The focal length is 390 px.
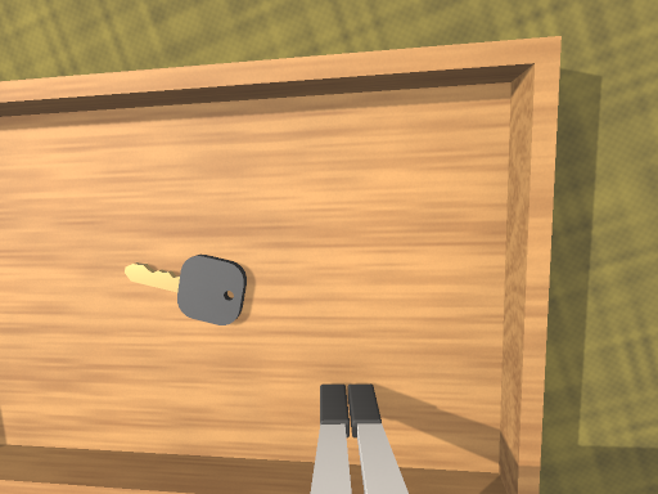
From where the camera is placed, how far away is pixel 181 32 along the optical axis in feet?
0.477

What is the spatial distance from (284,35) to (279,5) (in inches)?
0.40

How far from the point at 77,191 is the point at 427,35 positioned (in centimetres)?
14.6

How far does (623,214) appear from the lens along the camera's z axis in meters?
0.135

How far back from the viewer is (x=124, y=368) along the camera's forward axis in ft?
0.547

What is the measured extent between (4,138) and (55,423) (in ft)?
0.409

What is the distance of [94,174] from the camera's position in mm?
155

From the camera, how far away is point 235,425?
16.4 centimetres

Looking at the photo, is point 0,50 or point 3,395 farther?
point 3,395

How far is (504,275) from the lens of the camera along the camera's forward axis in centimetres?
14.1

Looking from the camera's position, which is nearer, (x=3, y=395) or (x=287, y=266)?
(x=287, y=266)

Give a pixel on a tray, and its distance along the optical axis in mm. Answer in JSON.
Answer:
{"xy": [333, 247], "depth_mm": 147}

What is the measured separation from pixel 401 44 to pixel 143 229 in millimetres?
120

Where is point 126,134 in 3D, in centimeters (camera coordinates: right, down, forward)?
(-7.8, -4.3, 15.1)

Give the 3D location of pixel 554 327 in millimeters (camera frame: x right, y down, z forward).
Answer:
(83, 30, 144)

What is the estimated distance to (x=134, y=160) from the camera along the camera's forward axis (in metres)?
0.152

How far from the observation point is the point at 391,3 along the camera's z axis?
0.135 m

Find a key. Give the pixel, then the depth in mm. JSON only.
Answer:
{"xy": [199, 287], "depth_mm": 152}
